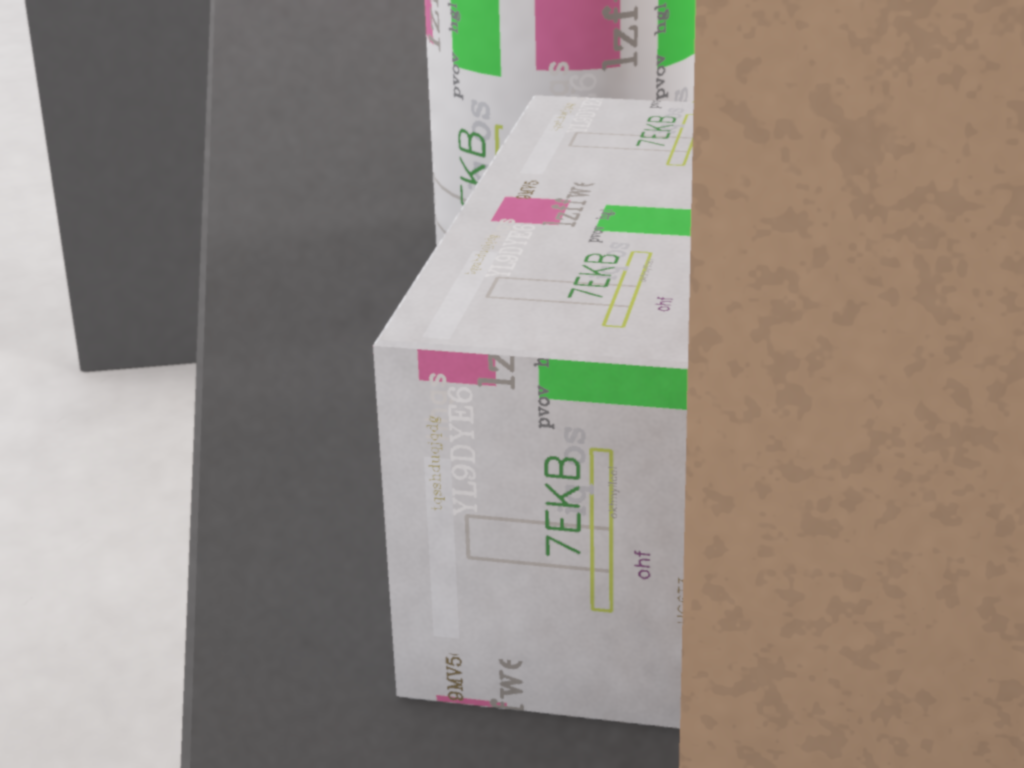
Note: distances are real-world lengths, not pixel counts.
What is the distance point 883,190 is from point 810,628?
0.059 meters

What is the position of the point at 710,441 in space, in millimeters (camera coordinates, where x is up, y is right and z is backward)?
(-7, 24, -216)

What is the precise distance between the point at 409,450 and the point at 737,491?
98 mm

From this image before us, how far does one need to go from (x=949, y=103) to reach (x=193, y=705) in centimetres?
19.5

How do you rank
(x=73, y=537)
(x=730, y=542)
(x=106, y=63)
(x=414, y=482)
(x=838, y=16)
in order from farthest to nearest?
(x=106, y=63)
(x=73, y=537)
(x=414, y=482)
(x=730, y=542)
(x=838, y=16)

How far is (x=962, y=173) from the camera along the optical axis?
194 mm

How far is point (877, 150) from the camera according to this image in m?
0.195

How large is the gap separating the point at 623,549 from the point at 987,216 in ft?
0.406

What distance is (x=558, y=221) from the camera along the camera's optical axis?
341 millimetres

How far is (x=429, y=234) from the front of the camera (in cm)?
52.8

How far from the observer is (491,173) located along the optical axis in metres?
0.365

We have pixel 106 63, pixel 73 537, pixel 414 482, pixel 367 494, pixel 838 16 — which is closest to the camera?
pixel 838 16

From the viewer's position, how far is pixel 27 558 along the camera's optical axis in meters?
1.534

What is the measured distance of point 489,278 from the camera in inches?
12.54

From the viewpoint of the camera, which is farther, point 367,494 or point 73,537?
point 73,537

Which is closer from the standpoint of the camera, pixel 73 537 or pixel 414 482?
pixel 414 482

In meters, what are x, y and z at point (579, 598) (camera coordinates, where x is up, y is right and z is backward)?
(-0.037, 0.012, -0.312)

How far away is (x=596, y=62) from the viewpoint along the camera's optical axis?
17.65 inches

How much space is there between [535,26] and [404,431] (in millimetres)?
172

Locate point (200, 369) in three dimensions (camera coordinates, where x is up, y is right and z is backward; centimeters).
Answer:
(0.4, -7.8, -45.4)

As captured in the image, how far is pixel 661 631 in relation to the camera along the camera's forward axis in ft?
1.020

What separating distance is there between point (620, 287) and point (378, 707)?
0.088 m

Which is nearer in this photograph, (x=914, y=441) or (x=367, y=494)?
(x=914, y=441)
